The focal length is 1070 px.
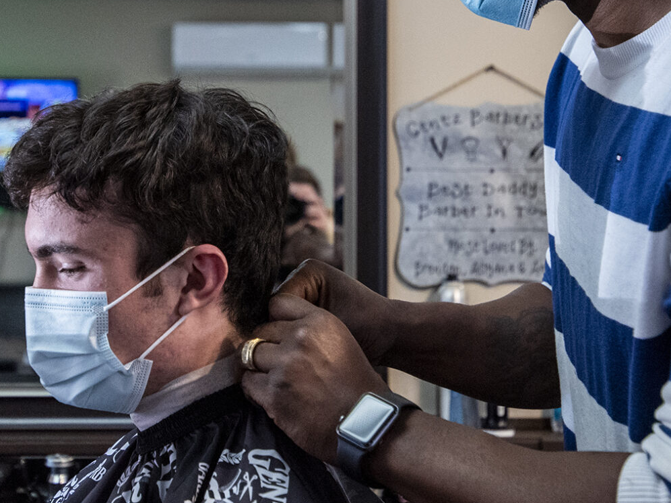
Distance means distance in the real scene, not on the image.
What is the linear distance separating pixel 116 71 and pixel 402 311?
4.21 ft

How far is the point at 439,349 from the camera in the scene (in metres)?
1.34

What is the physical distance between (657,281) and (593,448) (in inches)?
10.4

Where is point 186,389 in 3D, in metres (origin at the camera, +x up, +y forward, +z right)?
(-0.17, 1.33, -0.18)

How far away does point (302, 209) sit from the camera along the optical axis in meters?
2.42

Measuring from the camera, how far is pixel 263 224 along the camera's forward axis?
52.6 inches

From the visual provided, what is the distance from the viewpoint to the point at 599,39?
1074 millimetres

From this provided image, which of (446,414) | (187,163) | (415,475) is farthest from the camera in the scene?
(446,414)

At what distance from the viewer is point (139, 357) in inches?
51.0

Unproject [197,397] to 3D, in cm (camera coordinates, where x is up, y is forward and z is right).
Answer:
(-18, 133, -17)

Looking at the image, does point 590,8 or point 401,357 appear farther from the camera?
point 401,357

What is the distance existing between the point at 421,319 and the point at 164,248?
330mm

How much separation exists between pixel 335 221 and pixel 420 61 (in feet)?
1.37

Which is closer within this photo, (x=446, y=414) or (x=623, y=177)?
(x=623, y=177)

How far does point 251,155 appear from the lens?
4.33 ft

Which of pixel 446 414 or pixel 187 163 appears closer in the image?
pixel 187 163

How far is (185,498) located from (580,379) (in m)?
0.46

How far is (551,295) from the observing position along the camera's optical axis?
1326mm

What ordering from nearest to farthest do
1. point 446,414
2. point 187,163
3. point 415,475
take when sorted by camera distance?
1. point 415,475
2. point 187,163
3. point 446,414

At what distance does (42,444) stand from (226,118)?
128cm

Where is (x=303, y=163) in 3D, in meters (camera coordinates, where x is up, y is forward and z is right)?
(0.20, 2.41, -0.07)

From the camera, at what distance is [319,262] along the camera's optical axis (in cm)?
137

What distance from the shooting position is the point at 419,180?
2.43 metres
